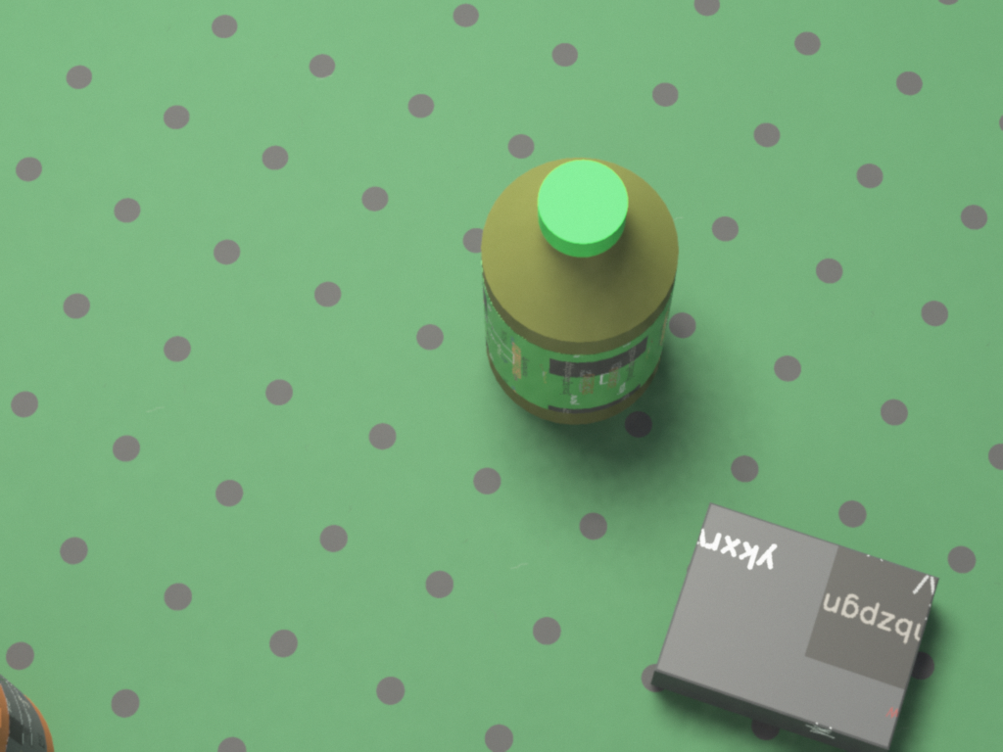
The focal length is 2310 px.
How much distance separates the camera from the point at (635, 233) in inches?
About 31.3 inches
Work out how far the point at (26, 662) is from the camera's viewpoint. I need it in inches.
About 34.4 inches
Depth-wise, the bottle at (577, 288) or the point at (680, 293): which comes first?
The bottle at (577, 288)
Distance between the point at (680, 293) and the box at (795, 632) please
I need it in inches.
About 5.9 inches
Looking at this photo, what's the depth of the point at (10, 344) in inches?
About 35.9 inches
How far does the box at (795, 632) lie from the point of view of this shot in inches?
About 33.2 inches
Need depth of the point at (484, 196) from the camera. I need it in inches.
About 36.6 inches
